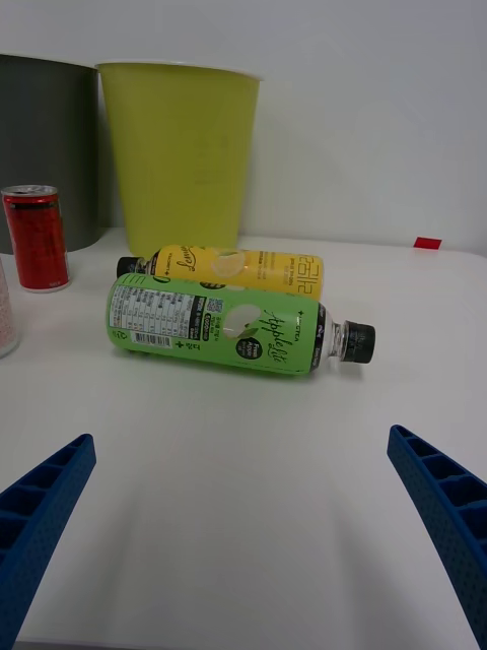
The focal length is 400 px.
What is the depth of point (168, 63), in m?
0.405
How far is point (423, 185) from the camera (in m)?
0.644
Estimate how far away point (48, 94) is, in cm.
45.0
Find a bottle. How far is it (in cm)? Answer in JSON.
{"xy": [185, 319], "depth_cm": 29.5}
